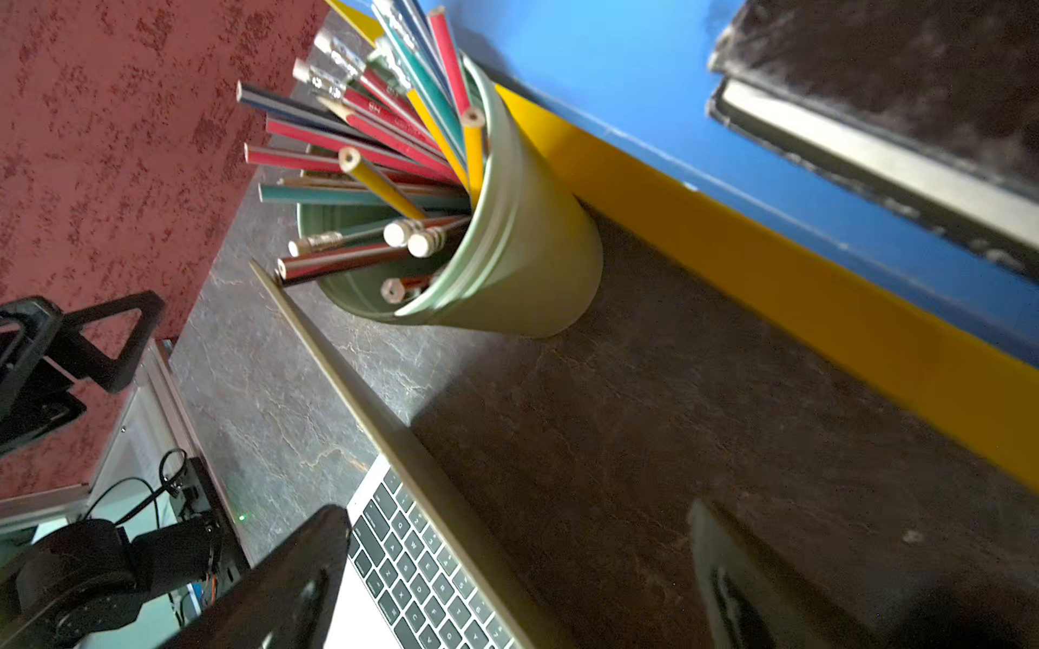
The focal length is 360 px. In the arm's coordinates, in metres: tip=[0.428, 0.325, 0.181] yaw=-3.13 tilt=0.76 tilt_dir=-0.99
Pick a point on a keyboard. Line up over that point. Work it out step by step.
Keyboard: pixel (434, 609)
Going straight down, the gripper lands at: (627, 437)
Offset right in the image ≈ -0.151 m
Offset up in the image ≈ -0.132 m
Image right, in the arm's axes = (cos(yaw), sin(yaw)) = (cos(-3.13), sin(-3.13)) = (-1.000, -0.012)
Image up, in the arm's axes = (-sin(yaw), cos(yaw)) = (0.012, -1.000)
Move = offset right × image right + offset up × image up = -0.151 × (-1.000, -0.012) + (-0.132) × (0.012, -1.000) = (0.149, 0.134) m
Target = tip + move = (0.428, 0.325) + (0.149, 0.134) = (0.577, 0.459) m
Distance to move = √(0.149² + 0.134²) = 0.200 m
Lined up already (within 0.02 m)? 0.200 ≥ 0.02, so no
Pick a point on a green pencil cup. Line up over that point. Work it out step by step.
Green pencil cup: pixel (517, 282)
Going straight down, the gripper lands at: (627, 437)
Offset right in the image ≈ -0.025 m
Offset up in the image ≈ 0.075 m
Image right, in the arm's axes = (cos(yaw), sin(yaw)) = (cos(-3.13), sin(-3.13)) = (-1.000, -0.012)
Image up, in the arm's axes = (-sin(yaw), cos(yaw)) = (0.012, -1.000)
Move = offset right × image right + offset up × image up = -0.025 × (-1.000, -0.012) + 0.075 × (0.012, -1.000) = (0.026, -0.075) m
Target = tip + move = (0.428, 0.325) + (0.026, -0.075) = (0.454, 0.250) m
Distance to move = √(0.026² + (-0.075)²) = 0.079 m
Lined up already (within 0.02 m)? 0.079 ≥ 0.02, so no
